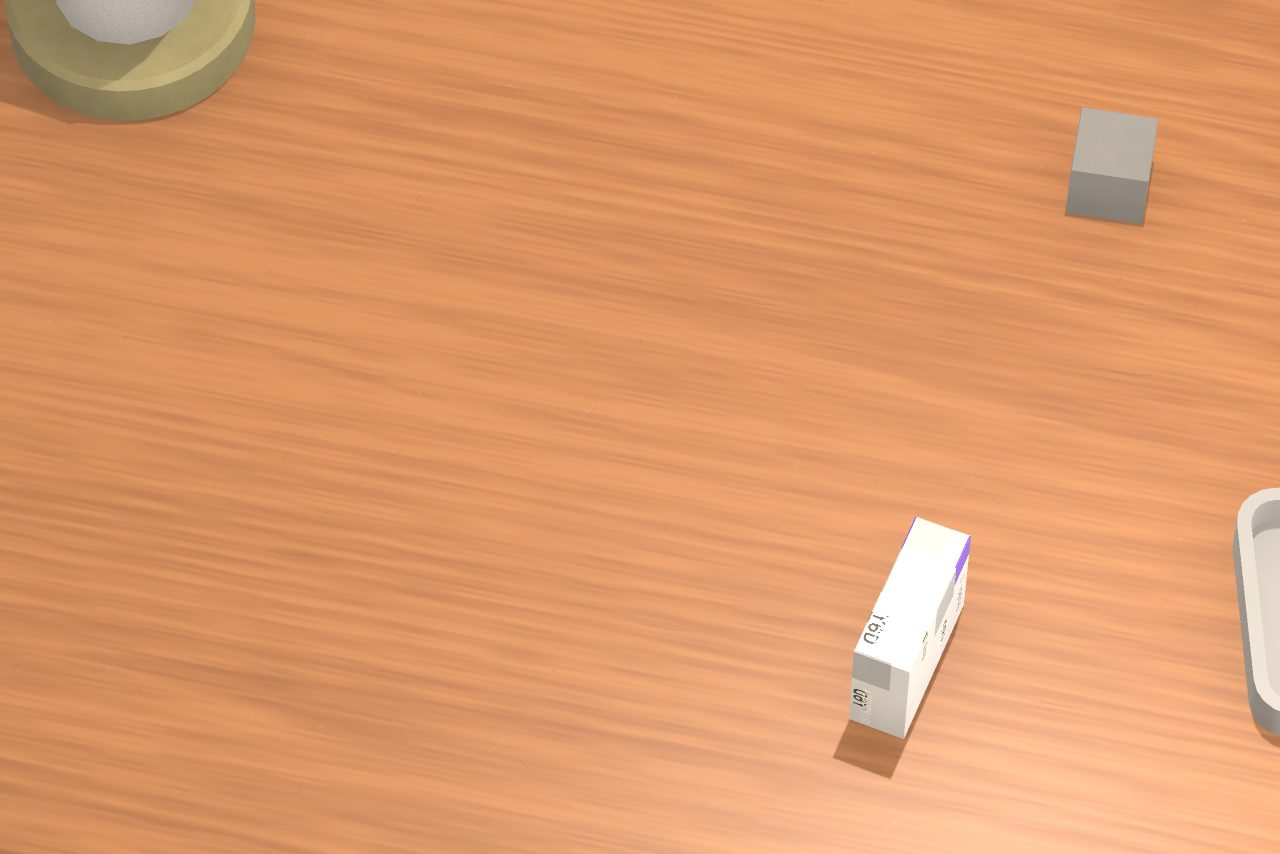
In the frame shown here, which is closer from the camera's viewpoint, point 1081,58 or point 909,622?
point 909,622

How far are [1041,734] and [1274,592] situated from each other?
14.3 centimetres

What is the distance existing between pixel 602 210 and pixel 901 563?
0.990 ft

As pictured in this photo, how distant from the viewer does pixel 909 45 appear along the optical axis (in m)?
2.684

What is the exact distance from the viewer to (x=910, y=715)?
2.459 meters

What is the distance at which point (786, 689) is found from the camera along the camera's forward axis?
2.480 metres

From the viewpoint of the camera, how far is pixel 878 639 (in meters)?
2.415

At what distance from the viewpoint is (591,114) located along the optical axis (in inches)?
104.78

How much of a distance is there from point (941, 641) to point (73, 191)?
528mm

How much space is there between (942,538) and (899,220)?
24.4cm

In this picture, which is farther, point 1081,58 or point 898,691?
point 1081,58

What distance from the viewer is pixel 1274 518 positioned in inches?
99.36

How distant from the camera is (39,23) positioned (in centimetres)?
265.1

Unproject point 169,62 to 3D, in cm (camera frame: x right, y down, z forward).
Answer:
(-24.7, -19.2, 263.7)

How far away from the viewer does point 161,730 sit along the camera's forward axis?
2470mm

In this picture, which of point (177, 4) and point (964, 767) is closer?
point (964, 767)

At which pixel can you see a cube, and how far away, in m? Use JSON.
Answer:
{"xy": [1111, 165], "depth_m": 2.594}

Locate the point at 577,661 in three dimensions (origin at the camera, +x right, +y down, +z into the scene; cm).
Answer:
(-3.1, 11.6, 248.9)
